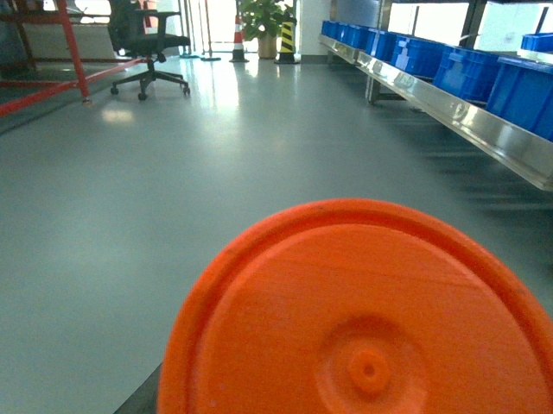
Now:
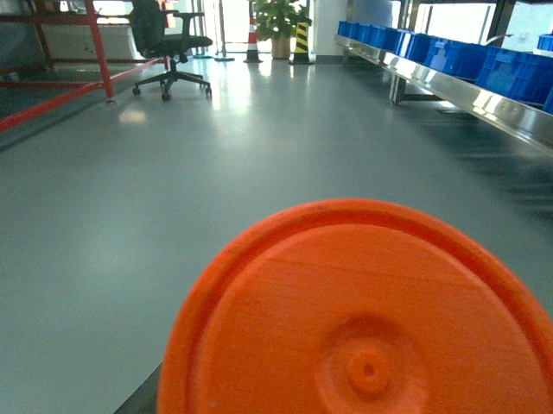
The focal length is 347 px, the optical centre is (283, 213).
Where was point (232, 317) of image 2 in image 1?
moved
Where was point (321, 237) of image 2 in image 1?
moved
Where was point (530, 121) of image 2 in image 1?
[474, 119]
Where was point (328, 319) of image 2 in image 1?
moved
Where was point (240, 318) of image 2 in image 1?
moved
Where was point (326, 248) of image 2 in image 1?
moved
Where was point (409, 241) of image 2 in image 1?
moved
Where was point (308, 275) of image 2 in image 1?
moved
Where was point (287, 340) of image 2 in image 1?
moved
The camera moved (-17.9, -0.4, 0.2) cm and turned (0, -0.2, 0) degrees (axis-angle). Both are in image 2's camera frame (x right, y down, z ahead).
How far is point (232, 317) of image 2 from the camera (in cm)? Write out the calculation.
In image 1: it moved, so can't triangulate
Estimated depth ≈ 7.6 cm
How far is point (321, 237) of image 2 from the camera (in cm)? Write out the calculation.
In image 1: it moved, so can't triangulate
Estimated depth ≈ 7.9 cm
